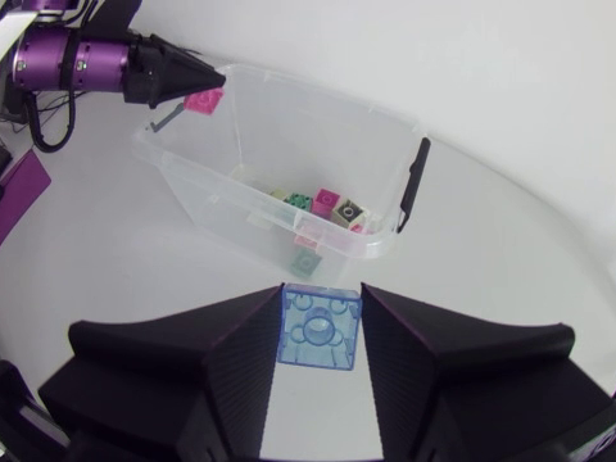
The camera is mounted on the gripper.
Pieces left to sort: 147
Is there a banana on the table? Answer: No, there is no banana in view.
Between the light blue brick at <318, 330> and the spot at <547, 227>, which is nearer the lens? Answer: the light blue brick at <318, 330>
For this image, is the camera closer to the spot at <170, 130> or not, when compared with the spot at <257, 25>? Answer yes or no. Answer: yes
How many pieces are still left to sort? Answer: There are 147 pieces left to sort.
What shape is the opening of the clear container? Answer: The opening is a rectangle with rounded corners.
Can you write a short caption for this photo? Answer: Two robot grippers work with small colorful bricks around a clear plastic bin on a white table.
Is the spot at <293, 279> or the spot at <533, 235> the nearer one? Answer: the spot at <293, 279>
Checking: how far is the spot at <501, 270> from my camera right now? Use millimeters. Answer: roughly 394 mm
